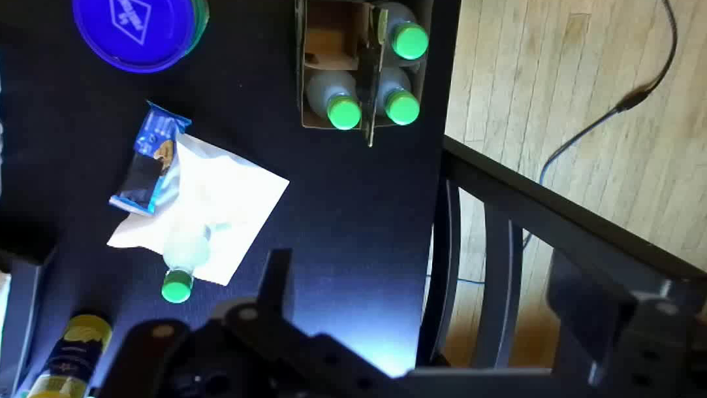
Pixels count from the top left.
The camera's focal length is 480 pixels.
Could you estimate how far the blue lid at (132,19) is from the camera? 37 centimeters
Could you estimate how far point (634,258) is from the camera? 44 centimeters
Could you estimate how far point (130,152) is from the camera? 53 centimeters
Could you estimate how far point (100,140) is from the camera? 52 centimeters
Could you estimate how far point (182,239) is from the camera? 58 centimeters
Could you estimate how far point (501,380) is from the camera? 9 centimeters
